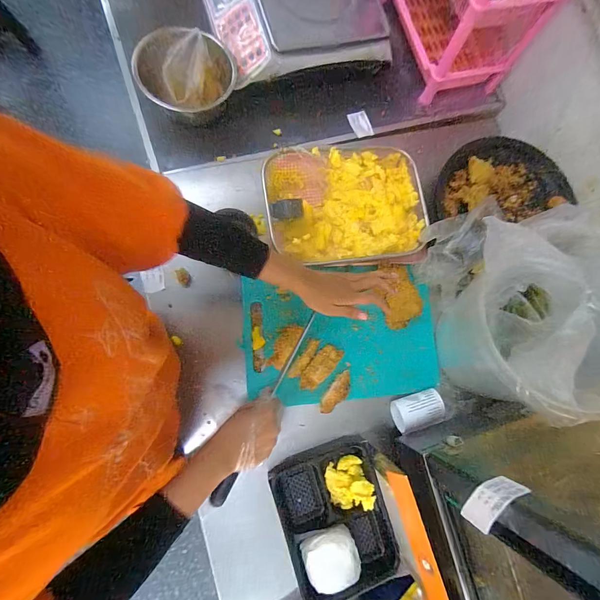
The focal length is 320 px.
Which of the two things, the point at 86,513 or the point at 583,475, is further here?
the point at 583,475

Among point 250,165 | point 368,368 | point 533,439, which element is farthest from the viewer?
point 250,165

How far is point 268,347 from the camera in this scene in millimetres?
568

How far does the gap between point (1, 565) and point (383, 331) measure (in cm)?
52.6

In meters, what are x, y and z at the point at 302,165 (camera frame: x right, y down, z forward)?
(0.008, -0.245, 0.609)

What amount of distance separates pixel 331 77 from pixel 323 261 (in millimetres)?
387

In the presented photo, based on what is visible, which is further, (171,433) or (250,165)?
(250,165)

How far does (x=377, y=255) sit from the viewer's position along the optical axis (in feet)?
1.881

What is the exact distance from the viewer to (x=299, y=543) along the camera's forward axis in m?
0.490

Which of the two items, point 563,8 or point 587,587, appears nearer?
point 587,587

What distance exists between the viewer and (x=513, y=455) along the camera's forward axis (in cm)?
40.7

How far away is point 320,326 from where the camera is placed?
0.584 meters

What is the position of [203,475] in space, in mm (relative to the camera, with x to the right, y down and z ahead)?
(-115, 214, 388)

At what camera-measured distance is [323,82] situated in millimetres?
669

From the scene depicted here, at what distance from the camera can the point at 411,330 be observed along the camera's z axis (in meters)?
0.584

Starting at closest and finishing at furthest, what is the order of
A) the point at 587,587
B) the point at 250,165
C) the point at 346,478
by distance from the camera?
the point at 587,587 → the point at 346,478 → the point at 250,165

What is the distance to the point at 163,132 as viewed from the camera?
2.430ft

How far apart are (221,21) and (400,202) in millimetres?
491

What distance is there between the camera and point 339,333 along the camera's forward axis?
58.7 cm

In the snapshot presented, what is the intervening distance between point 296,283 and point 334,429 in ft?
0.889

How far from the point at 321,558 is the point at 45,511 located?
0.412 metres

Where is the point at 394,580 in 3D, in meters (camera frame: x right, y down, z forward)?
(0.148, 0.438, 0.466)

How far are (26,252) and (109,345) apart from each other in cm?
8.4
